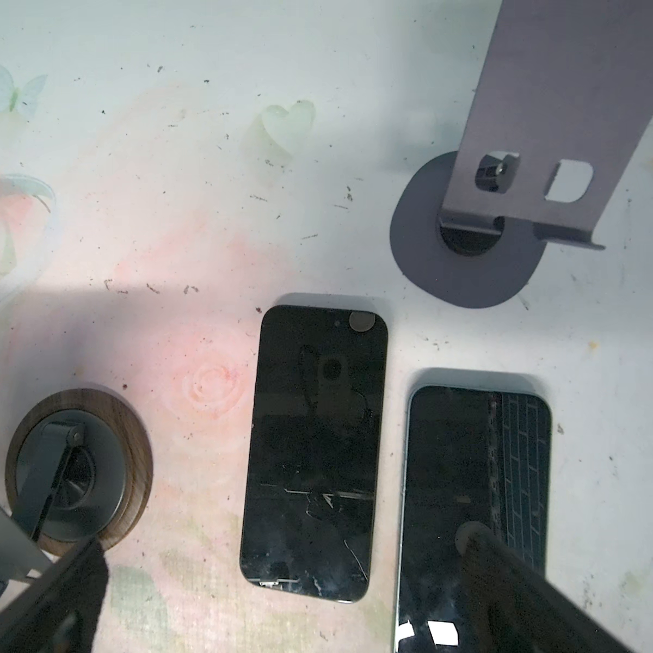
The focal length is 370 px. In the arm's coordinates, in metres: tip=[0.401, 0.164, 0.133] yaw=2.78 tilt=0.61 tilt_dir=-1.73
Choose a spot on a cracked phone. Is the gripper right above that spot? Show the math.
Cracked phone: pixel (312, 453)
Where the gripper would land: (304, 463)
Offset right in the image ≈ 0.004 m
Offset up in the image ≈ 0.006 m
Image right, in the arm's axes = (cos(yaw), sin(yaw)) = (cos(2.78), sin(2.78)) = (-0.935, 0.354)
Image up, in the arm's axes = (-sin(yaw), cos(yaw)) = (-0.354, -0.935)
Move = offset right × image right + offset up × image up = 0.004 × (-0.935, 0.354) + 0.006 × (-0.354, -0.935) = (-0.006, -0.004) m
Target = tip + move = (0.401, 0.164) + (-0.006, -0.004) = (0.395, 0.160) m
Length of the move = √((-0.006)² + (-0.004)²) = 0.007 m
Lined up (within 0.02 m)? 0.007 < 0.02, so yes
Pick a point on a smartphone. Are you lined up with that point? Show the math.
Smartphone: pixel (483, 480)
Where the gripper would land: (304, 463)
Offset right in the image ≈ 0.095 m
Offset up in the image ≈ -0.005 m
Image right, in the arm's axes = (cos(yaw), sin(yaw)) = (cos(2.78), sin(2.78)) = (-0.935, 0.354)
Image up, in the arm's axes = (-sin(yaw), cos(yaw)) = (-0.354, -0.935)
Move = offset right × image right + offset up × image up = 0.095 × (-0.935, 0.354) + (-0.005) × (-0.354, -0.935) = (-0.087, 0.038) m
Target = tip + move = (0.401, 0.164) + (-0.087, 0.038) = (0.314, 0.202) m
Length of the move = √((-0.087)² + 0.038²) = 0.095 m
Lined up (within 0.02 m)? 0.095 ≥ 0.02, so no
